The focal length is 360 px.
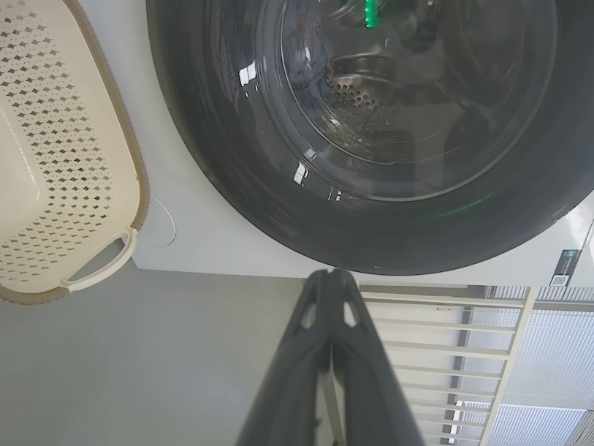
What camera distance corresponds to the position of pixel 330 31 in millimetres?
380

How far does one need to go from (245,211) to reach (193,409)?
0.60 meters

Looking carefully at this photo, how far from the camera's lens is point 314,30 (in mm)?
382

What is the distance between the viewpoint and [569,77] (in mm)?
294

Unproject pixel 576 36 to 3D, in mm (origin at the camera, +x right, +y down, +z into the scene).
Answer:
(245, -165, 278)

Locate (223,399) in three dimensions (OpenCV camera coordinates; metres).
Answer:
(-0.188, 0.459, 0.963)

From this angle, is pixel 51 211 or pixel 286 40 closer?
pixel 286 40

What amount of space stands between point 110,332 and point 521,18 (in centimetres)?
69.0

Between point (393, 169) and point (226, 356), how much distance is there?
0.75 meters

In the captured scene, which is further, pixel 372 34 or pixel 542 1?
pixel 372 34

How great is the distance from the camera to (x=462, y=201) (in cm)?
38.5

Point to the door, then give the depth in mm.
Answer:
[223, 144], 403 mm

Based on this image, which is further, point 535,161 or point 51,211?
point 51,211

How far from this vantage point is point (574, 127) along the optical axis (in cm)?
30.1

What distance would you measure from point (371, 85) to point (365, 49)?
39 mm

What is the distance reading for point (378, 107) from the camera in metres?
0.41

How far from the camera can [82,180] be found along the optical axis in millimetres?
482

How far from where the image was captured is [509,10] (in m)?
0.31
